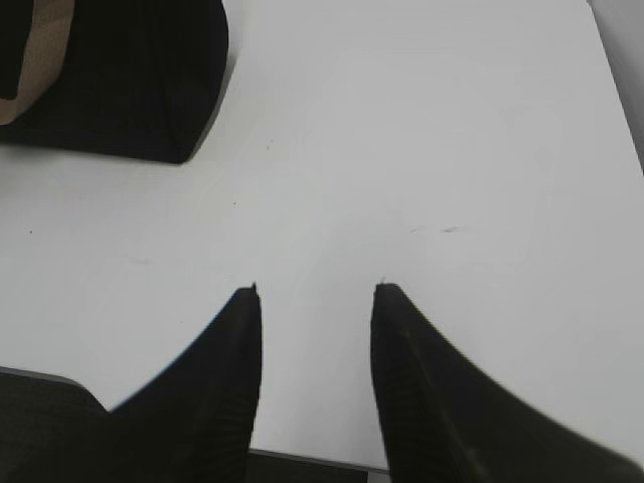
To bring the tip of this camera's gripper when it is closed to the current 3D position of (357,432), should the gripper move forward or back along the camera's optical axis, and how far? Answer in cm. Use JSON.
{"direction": "forward", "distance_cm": 16.7}

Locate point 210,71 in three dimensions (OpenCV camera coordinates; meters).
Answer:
(-0.095, -0.126, 0.414)

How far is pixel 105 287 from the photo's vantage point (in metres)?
0.333

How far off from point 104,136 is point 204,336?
1.081 feet

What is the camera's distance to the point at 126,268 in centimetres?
34.2

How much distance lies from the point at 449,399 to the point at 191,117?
355 millimetres

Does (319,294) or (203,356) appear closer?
(203,356)

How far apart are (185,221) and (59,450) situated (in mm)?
313

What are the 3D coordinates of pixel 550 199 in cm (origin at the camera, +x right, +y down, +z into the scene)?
(17.9, -1.9, 39.2)

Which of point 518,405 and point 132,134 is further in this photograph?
point 132,134

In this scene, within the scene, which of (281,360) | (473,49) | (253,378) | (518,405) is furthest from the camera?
(473,49)

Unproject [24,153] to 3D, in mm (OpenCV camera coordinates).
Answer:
(-237, -55, 394)

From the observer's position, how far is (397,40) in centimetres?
49.8

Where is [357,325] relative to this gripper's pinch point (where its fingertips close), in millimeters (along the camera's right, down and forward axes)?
(23, 42, 204)

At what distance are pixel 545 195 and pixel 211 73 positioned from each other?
290mm

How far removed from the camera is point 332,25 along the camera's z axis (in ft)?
1.664

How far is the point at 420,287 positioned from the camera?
343 mm

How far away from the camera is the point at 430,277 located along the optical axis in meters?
0.348

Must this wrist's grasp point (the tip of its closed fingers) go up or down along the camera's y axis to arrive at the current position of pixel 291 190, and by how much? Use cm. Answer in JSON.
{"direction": "up", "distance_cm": 5.1}

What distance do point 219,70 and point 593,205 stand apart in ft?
1.076

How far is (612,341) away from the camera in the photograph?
32.8cm

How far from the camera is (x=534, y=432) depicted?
0.065 metres

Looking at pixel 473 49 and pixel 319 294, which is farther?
pixel 473 49

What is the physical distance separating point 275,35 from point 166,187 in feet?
0.684

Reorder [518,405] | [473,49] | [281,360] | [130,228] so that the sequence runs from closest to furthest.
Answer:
1. [518,405]
2. [281,360]
3. [130,228]
4. [473,49]

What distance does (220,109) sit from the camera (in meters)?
0.434

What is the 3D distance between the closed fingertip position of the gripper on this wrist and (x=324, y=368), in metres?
0.198
